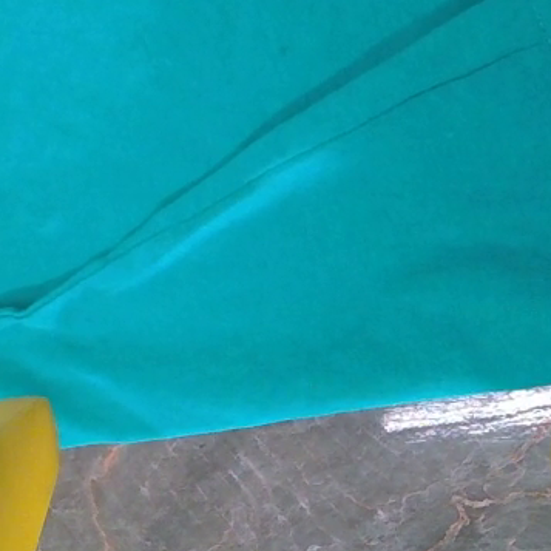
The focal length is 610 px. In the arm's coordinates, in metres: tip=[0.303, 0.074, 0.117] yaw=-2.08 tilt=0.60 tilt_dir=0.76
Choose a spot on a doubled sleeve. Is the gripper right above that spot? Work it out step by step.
Doubled sleeve: pixel (452, 233)
Going straight down, the gripper lands at: (493, 240)
Gap right in the image ≈ -0.013 m
Gap up in the image ≈ 0.000 m
Image right, in the arm's axes = (cos(yaw), sin(yaw)) = (cos(-2.08), sin(-2.08)) = (-0.487, -0.873)
Image up, in the arm's axes = (-sin(yaw), cos(yaw)) = (0.873, -0.487)
Move = gap right × image right + gap up × image up = -0.013 × (-0.487, -0.873) + 0.000 × (0.873, -0.487) = (0.006, 0.011) m
New position = tip + move = (0.303, 0.074) + (0.006, 0.011) = (0.309, 0.085) m
Distance to move = √(0.006² + 0.011²) = 0.013 m
Lined up (within 0.02 m)? 0.013 < 0.02, so yes
